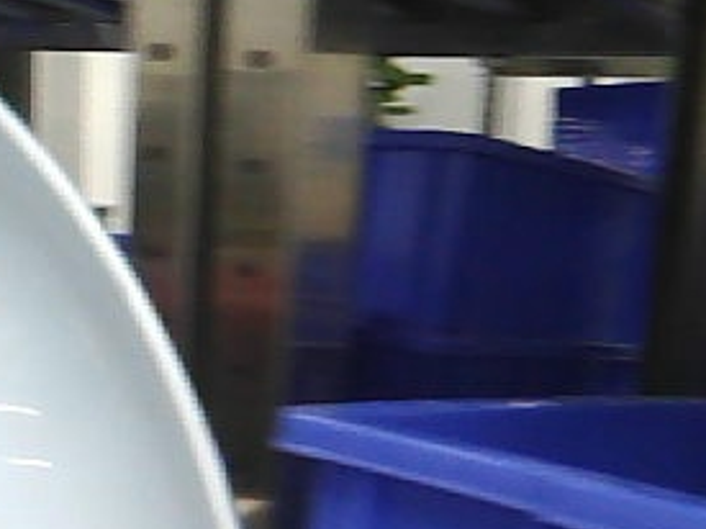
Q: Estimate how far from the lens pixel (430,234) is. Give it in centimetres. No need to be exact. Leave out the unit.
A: 97
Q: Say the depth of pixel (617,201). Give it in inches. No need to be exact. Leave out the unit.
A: 44
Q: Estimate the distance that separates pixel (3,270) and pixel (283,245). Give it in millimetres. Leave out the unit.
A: 430
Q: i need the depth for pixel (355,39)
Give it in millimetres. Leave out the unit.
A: 605
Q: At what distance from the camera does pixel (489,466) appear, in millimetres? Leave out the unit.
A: 417
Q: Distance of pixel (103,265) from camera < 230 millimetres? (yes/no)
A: Yes
